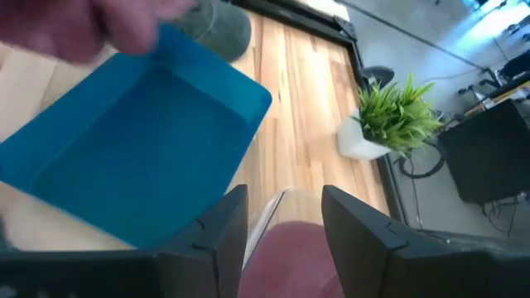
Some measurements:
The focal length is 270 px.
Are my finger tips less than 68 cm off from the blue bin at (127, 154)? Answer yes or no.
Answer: yes
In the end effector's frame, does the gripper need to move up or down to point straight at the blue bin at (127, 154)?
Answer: down
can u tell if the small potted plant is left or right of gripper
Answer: right
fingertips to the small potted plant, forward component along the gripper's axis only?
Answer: 28.9 cm
